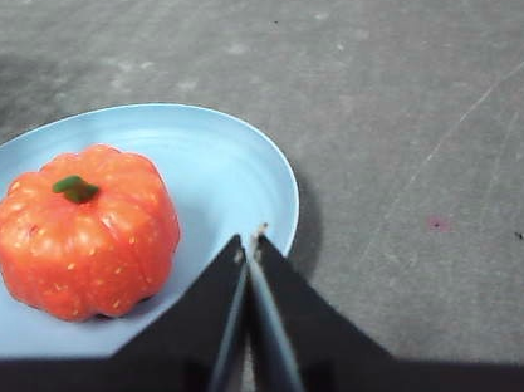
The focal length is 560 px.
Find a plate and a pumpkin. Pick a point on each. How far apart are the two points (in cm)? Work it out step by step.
Plate: at (215, 156), depth: about 33.6 cm
Pumpkin: at (86, 231), depth: about 22.6 cm
Offset across the image: about 5.2 cm
Depth offset = 33.6 - 22.6 = 11.0 cm
Straight-line distance = sqrt(offset across the image^2 + depth offset^2) = sqrt(5.2^2 + 11.0^2) = 12.2 cm
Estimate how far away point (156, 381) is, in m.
0.055
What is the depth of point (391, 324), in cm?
24.0
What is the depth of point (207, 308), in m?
0.093
